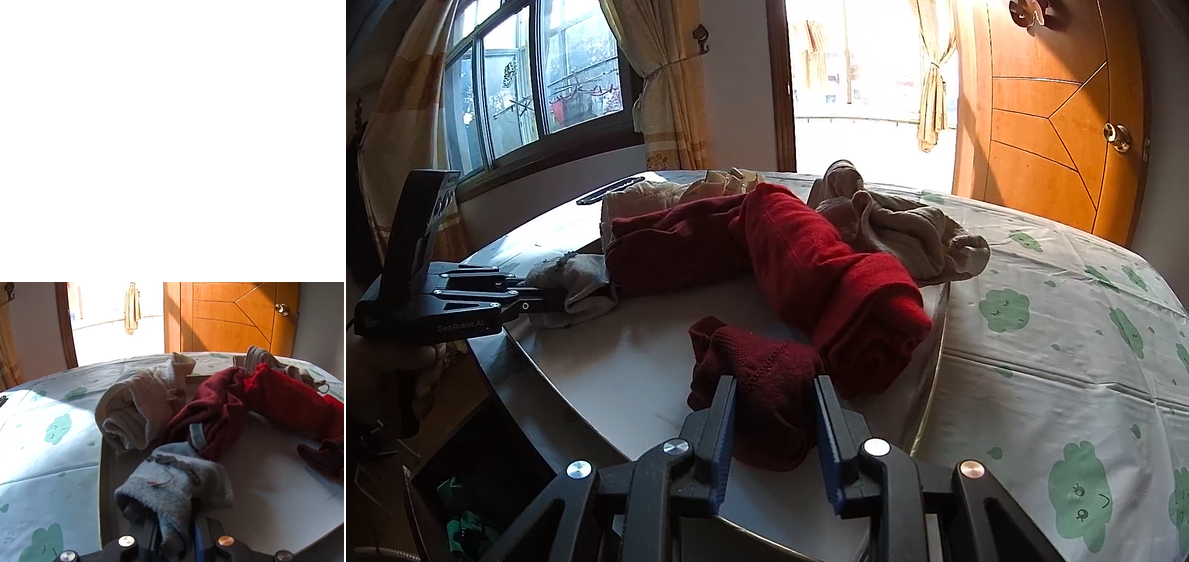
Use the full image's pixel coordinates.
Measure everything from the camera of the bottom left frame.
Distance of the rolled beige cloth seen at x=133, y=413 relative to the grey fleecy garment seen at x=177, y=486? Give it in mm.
82 mm

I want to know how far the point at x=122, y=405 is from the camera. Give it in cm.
15.9 cm

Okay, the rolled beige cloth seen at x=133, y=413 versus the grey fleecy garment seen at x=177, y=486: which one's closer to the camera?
the grey fleecy garment

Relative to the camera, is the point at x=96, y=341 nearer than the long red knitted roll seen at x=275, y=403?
no

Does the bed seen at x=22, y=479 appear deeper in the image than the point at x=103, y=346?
no

